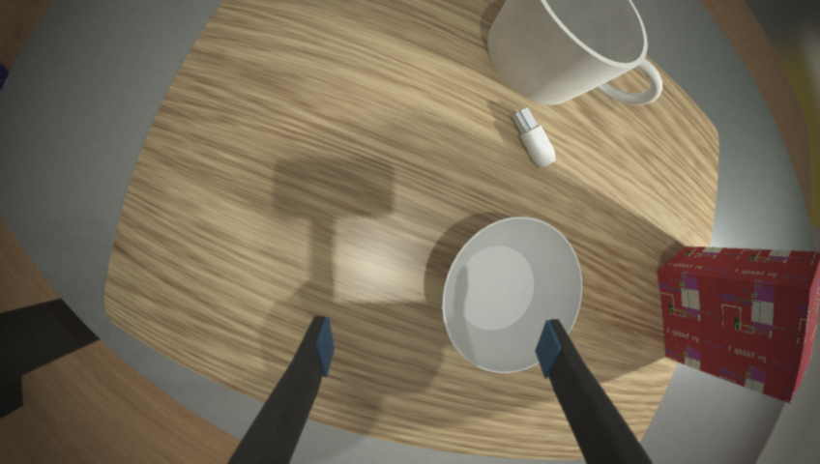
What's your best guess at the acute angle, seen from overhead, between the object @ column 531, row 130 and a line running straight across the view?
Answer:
About 60 deg
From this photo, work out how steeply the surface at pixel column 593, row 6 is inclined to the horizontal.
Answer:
About 88 deg
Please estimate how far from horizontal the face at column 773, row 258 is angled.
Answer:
About 90 deg
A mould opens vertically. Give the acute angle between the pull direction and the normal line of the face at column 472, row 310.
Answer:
About 0 deg
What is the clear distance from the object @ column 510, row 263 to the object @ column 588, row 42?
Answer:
About 9.1 centimeters
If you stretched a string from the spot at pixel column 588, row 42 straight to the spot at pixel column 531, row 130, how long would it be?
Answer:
About 10.3 centimeters
